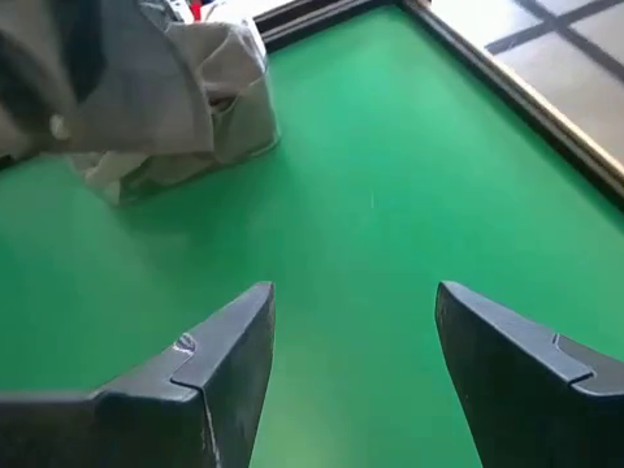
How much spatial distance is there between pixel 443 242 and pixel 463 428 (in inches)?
6.81

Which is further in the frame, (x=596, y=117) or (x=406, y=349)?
(x=596, y=117)

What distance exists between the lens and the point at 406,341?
0.380 metres

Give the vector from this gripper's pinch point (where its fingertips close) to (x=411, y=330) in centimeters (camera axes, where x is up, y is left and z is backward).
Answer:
(-7.0, -7.7, -27.5)

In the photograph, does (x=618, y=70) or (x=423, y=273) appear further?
(x=618, y=70)

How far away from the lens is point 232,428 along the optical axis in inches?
2.73

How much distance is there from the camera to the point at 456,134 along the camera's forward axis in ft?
1.614

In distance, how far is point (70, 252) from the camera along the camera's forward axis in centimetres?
50.4

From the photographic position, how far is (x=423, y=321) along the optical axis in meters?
0.386

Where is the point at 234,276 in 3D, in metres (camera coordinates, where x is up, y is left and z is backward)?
(-0.044, 0.081, -0.448)

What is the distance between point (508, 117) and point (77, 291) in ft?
1.749

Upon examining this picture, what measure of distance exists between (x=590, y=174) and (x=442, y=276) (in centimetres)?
19.1

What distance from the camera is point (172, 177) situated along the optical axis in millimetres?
522

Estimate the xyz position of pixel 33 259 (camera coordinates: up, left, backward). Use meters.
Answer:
(-0.030, 0.331, -0.510)

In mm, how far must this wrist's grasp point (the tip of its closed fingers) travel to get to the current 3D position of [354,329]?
295

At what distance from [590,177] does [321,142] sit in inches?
11.75

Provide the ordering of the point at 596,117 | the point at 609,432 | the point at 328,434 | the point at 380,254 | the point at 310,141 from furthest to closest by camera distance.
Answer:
the point at 596,117 > the point at 310,141 > the point at 380,254 > the point at 328,434 > the point at 609,432

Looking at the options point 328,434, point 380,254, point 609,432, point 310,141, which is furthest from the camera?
point 310,141

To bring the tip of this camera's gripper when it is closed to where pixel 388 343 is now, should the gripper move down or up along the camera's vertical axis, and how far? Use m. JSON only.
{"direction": "down", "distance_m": 0.081}

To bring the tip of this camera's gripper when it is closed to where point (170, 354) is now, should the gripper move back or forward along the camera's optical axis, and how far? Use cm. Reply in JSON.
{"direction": "back", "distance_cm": 4.0}

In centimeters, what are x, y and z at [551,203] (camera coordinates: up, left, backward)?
(3.1, -24.6, -42.3)

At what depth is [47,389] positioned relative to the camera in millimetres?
419

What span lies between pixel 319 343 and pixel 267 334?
1.028ft

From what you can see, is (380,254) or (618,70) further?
(618,70)

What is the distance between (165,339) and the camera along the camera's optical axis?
0.424 m

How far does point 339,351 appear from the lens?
15.22 inches

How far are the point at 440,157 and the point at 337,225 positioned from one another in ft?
0.472
